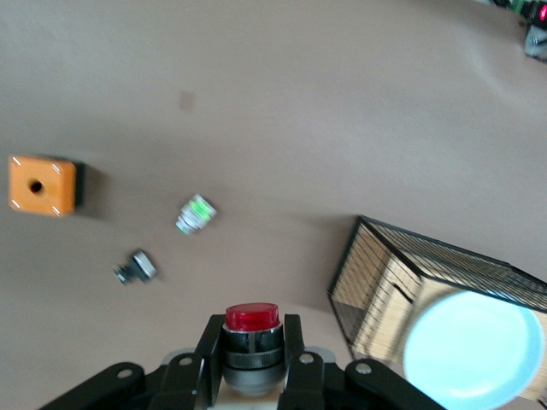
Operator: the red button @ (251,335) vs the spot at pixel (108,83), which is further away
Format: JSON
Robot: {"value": "spot at pixel (108,83)"}
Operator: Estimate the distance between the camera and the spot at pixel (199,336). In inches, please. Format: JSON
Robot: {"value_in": 24.1}
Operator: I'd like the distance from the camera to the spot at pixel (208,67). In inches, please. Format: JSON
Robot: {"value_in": 20.0}
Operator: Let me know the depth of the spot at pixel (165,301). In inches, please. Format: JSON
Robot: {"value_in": 23.4}
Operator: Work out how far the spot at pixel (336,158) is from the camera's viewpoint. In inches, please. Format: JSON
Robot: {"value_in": 21.5}
